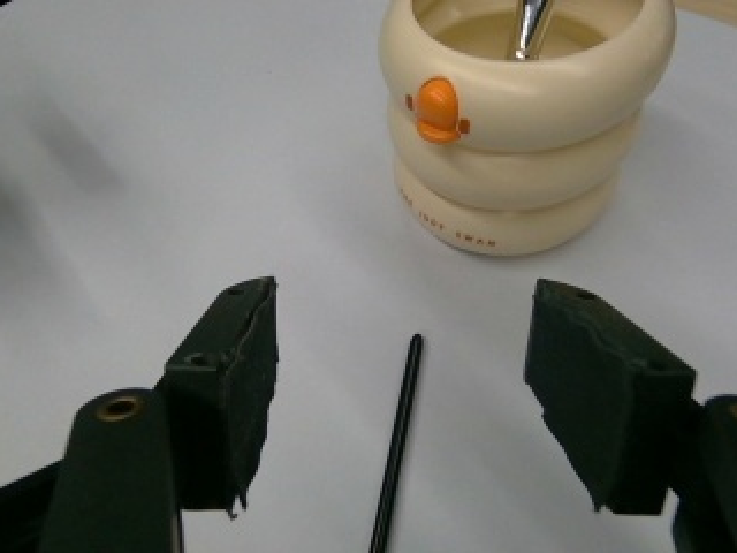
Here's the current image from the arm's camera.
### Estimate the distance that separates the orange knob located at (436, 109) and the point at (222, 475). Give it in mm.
132mm.

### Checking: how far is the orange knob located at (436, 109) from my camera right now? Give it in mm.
163mm.

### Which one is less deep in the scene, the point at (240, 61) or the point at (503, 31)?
The point at (503, 31).

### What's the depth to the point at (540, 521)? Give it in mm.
172mm.

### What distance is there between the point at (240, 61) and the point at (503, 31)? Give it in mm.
185mm.

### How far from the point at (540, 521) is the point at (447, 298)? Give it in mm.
92mm.

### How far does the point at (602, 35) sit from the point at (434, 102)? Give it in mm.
95mm.

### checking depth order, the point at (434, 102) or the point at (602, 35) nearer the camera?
The point at (434, 102).

